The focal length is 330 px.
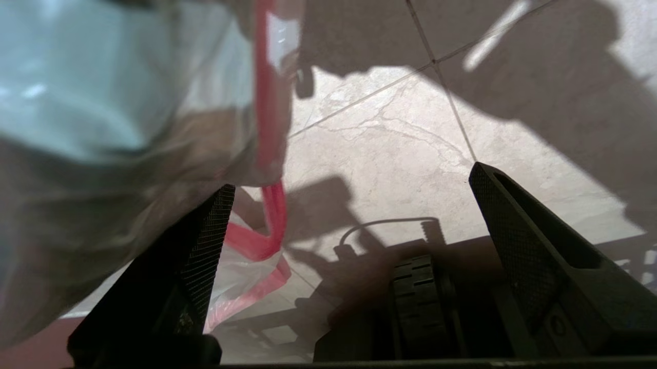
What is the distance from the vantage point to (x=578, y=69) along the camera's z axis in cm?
29.3

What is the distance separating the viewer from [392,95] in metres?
0.319

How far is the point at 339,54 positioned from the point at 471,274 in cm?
38.7

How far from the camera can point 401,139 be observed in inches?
13.84

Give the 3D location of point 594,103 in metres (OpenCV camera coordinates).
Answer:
(0.253, -0.079, 0.312)

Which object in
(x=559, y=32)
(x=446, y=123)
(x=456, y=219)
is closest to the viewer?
(x=559, y=32)

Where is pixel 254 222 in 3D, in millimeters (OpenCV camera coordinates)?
(-103, 50, 452)

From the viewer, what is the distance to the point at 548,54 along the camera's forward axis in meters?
0.286

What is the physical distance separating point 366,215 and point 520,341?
0.749 feet

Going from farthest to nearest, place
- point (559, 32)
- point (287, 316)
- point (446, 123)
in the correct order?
1. point (287, 316)
2. point (446, 123)
3. point (559, 32)

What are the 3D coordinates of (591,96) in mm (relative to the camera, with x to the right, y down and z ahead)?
(247, -84, 309)

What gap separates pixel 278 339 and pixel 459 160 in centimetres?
54.5

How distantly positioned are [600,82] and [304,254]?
0.399m

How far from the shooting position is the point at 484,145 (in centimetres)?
35.1

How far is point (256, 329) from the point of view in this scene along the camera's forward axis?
26.31 inches

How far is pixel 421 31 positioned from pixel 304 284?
1.375 ft

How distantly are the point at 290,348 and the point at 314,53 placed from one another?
0.644m

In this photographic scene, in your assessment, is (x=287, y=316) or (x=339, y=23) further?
(x=287, y=316)

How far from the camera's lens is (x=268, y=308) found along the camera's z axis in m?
0.611

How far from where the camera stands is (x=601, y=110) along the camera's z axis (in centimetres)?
31.7

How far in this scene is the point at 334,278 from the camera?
532 millimetres

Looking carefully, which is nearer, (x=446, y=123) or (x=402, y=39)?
(x=402, y=39)

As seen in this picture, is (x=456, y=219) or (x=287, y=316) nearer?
(x=456, y=219)
